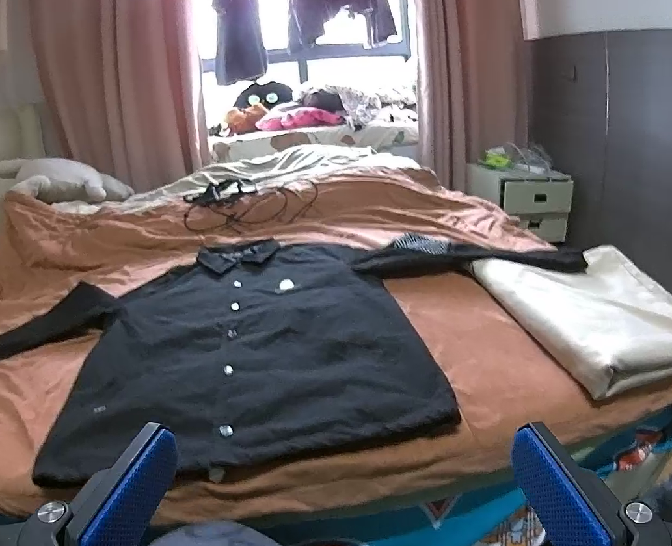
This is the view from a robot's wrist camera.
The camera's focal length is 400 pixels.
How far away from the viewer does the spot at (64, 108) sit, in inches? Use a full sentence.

From the lens, the spot at (64, 108) is about 61.5 inches away.

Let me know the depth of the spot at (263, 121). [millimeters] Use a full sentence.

The depth of the spot at (263, 121) is 2088 millimeters.

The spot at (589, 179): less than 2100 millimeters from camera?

yes

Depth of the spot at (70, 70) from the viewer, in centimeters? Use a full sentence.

The distance between the lens and the spot at (70, 70) is 151.0 centimeters.

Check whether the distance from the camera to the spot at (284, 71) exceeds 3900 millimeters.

no

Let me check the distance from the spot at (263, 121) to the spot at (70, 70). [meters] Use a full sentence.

A string stretched from the spot at (263, 121) to the spot at (70, 70) would measure 1.118 meters.

